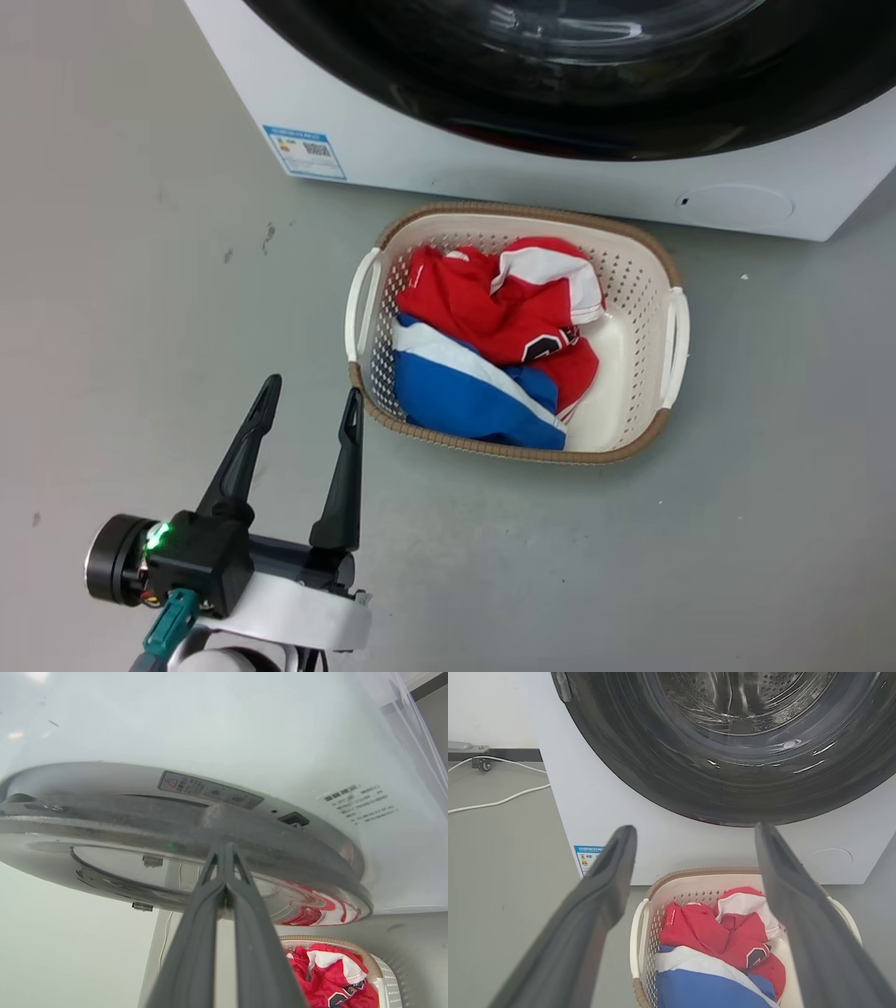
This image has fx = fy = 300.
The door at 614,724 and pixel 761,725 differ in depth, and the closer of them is the door at 614,724.
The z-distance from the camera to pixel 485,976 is 22 inches.
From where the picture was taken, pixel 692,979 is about 16 inches away.
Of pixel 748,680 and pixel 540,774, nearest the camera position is pixel 748,680.
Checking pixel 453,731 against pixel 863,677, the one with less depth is pixel 863,677.
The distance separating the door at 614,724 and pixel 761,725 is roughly 9 inches.
